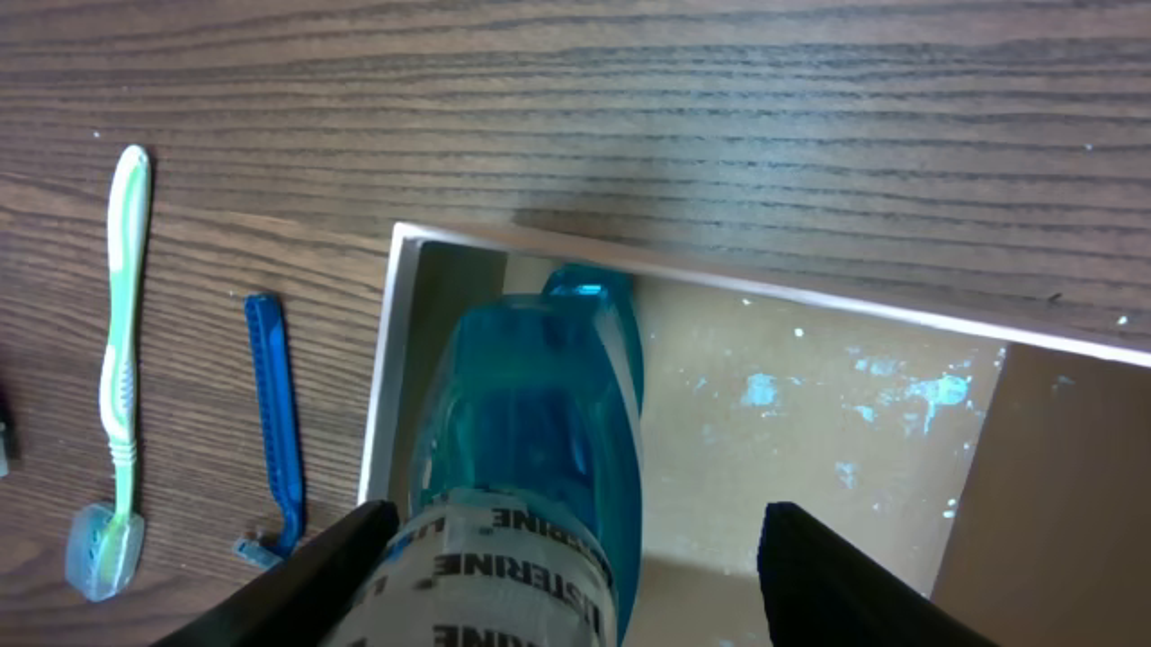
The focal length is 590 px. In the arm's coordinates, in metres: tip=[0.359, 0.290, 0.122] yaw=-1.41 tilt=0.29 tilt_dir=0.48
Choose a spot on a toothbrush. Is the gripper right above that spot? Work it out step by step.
Toothbrush: at (105, 538)
Spot straight below the gripper: (603, 363)
Gap right in the image: about -0.207 m
Gap up in the image: about -0.080 m
Image right, in the arm's axes = (cos(yaw), sin(yaw)) = (cos(-1.41), sin(-1.41)) = (0.160, -0.987)
Image up, in the arm's axes = (-sin(yaw), cos(yaw)) = (0.987, 0.160)
Move = gap right * image right + gap up * image up = -0.207 * (0.160, -0.987) + (-0.080) * (0.987, 0.160) = (-0.112, 0.192) m
New position = tip + move = (0.359, 0.290) + (-0.112, 0.192) = (0.247, 0.482) m
Length of the move = sqrt((-0.112)^2 + 0.192^2) = 0.222 m
Lined up (within 0.02 m)? 0.222 >= 0.02, so no
